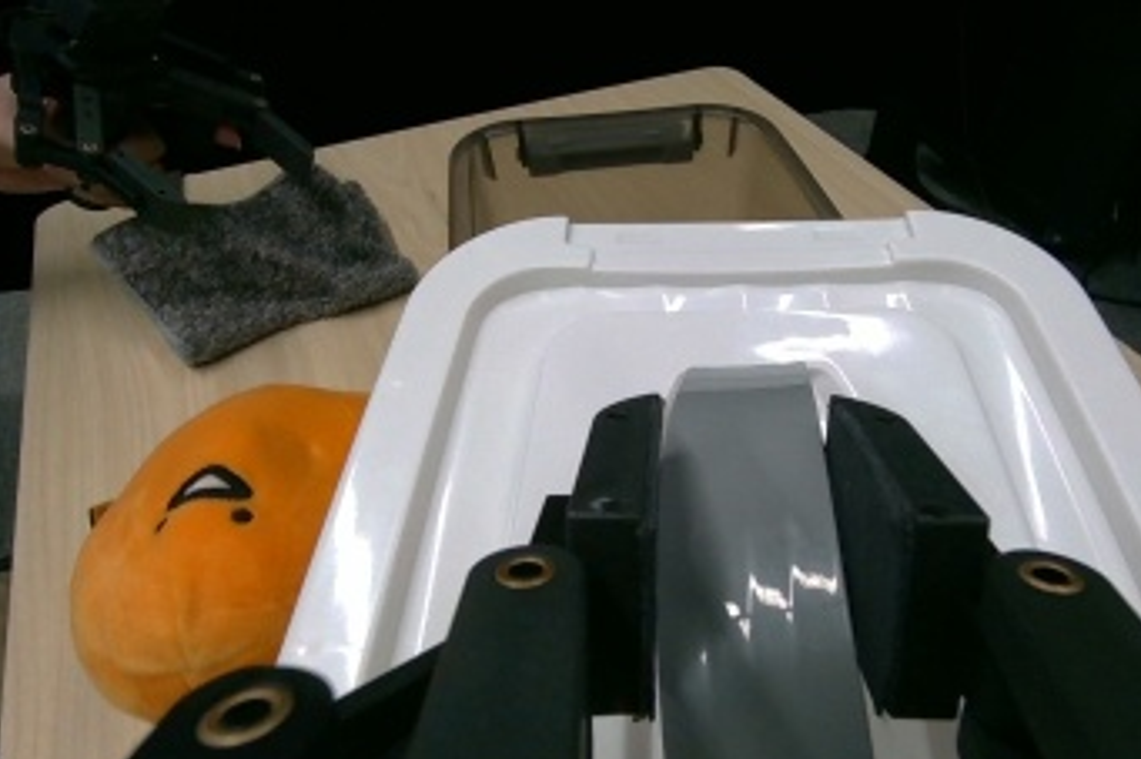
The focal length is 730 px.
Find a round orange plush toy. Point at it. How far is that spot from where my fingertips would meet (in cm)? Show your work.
Where the fingertips would meet: at (730, 443), depth: about 11.2 cm
Round orange plush toy: at (195, 550), depth: about 22.0 cm
Forward = object depth - fingertip depth = 22.0 - 11.2 = 10.8 cm
Right of the fingertips: about -15.4 cm
Down from the fingertips: about 3.9 cm
Total distance = sqrt(forward^2 + right^2 + down^2) = sqrt(10.8^2 + (-15.4)^2 + 3.9^2) = 19.2 cm
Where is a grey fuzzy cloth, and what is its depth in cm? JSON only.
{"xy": [255, 265], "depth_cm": 43.8}
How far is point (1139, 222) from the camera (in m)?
1.658
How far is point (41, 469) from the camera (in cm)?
37.2
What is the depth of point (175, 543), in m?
0.221
